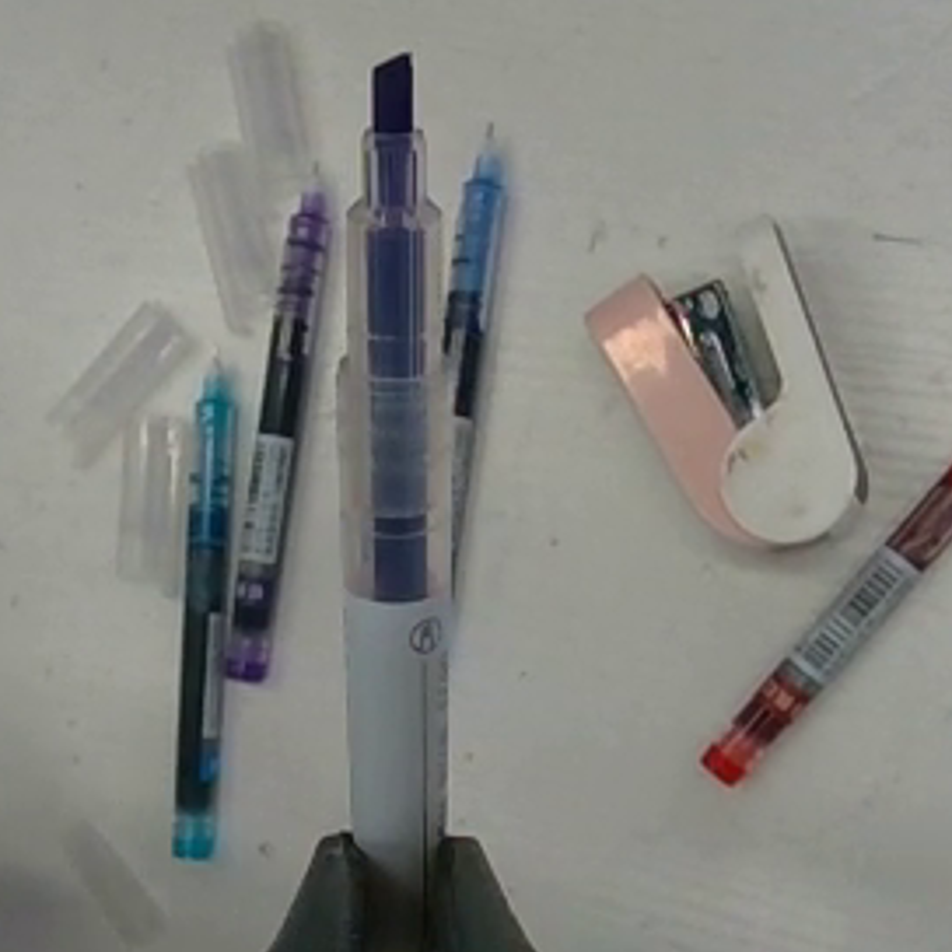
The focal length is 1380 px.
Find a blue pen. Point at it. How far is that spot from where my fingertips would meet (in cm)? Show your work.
Where the fingertips would meet: at (410, 841), depth ≈ 14.9 cm
Blue pen: at (211, 418), depth ≈ 32.7 cm
Forward = object depth − fingertip depth = 32.7 − 14.9 = 17.8 cm
Right of the fingertips ≈ -4.9 cm
Down from the fingertips ≈ -7.9 cm
Straight-line distance = √(forward² + right² + down²) = √(17.8² + (-4.9)² + (-7.9)²) = 20.1 cm
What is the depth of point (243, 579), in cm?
32.3
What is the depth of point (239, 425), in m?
0.332
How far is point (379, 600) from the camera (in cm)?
12.4
